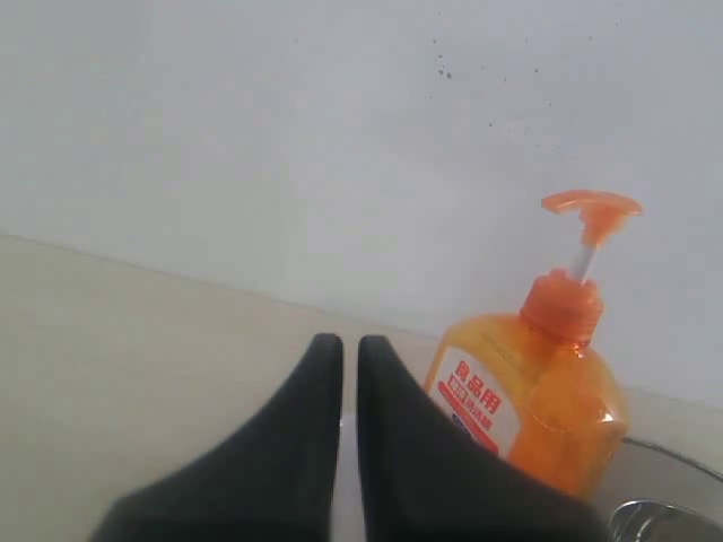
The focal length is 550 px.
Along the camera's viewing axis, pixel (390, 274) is 0.689 meters out.
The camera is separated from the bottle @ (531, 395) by 0.263 meters.
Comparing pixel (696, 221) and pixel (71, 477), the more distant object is pixel (696, 221).
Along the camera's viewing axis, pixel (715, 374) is 0.707 meters out.
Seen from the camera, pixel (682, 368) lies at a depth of 0.708 meters.
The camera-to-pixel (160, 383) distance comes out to 0.520 meters.
